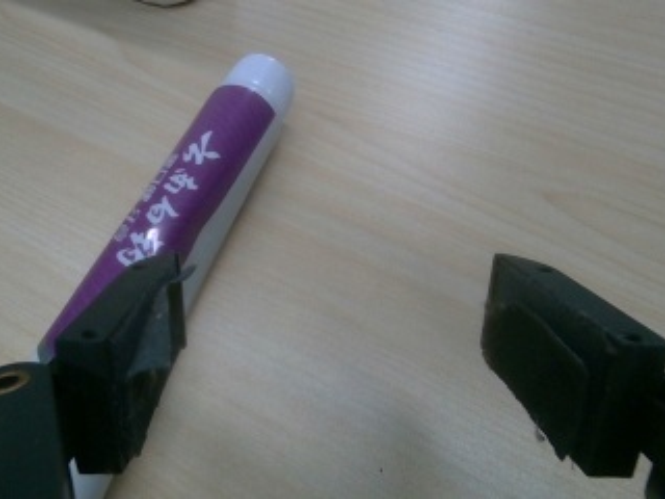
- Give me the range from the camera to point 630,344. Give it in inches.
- 2.6 inches
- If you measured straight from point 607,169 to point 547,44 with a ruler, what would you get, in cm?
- 9.2 centimetres
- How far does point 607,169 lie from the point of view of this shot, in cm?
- 19.9 centimetres
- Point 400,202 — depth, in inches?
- 7.1 inches
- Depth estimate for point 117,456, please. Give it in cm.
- 6.4 centimetres
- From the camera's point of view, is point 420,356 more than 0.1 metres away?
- yes
